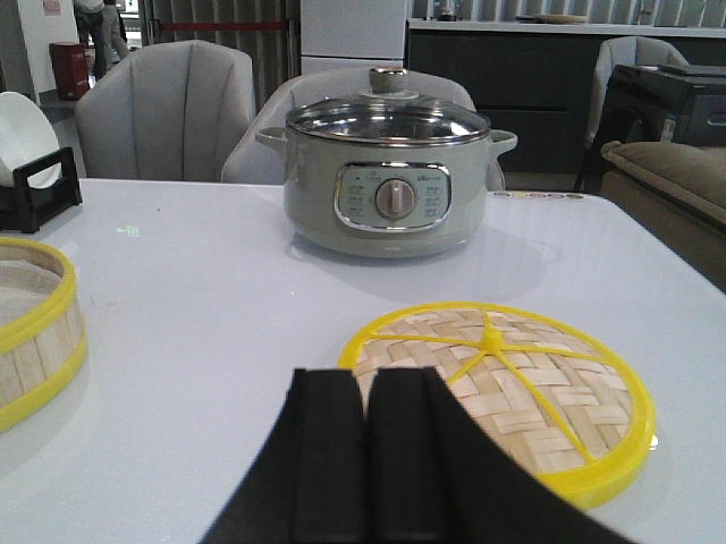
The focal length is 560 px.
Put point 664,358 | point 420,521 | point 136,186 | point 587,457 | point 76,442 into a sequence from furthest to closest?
point 136,186
point 664,358
point 76,442
point 587,457
point 420,521

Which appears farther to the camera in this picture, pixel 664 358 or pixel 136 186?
pixel 136 186

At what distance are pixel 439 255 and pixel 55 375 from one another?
0.408 m

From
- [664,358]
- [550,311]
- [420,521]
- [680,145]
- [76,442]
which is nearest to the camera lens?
[420,521]

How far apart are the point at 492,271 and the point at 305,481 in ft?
1.838

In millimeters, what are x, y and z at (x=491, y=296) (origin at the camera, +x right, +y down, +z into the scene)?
(134, 38, 565)

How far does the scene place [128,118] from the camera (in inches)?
58.63

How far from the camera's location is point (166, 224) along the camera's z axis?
2.347 feet

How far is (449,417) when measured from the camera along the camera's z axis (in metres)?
0.093

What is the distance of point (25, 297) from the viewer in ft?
1.551

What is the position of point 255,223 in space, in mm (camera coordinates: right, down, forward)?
(-135, -46, 729)

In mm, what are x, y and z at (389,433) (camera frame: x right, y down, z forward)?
(5, 29, 94)

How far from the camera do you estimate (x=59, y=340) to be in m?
0.404

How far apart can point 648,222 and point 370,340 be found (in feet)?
4.104

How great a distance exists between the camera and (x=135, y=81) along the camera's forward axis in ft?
4.837

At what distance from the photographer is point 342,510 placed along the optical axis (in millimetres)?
75

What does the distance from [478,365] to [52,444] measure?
11.10 inches

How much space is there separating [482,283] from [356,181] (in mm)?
170

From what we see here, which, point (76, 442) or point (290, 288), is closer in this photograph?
point (76, 442)

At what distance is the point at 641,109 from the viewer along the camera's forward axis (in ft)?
6.192

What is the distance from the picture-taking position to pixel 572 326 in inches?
18.63

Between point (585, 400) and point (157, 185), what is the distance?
70.4cm

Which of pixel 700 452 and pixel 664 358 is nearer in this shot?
pixel 700 452
